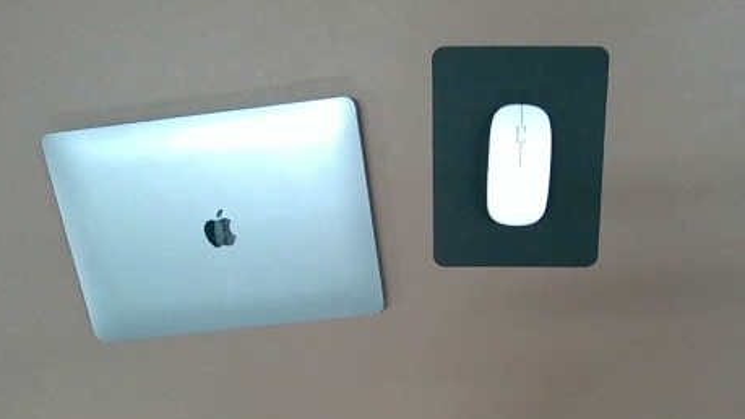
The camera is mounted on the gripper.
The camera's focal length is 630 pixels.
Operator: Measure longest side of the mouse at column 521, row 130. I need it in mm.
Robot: Around 113 millimetres, longest side.
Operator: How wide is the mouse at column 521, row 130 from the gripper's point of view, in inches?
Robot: 2.2 inches
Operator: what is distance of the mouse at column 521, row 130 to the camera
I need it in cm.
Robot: It's 58.1 centimetres away.
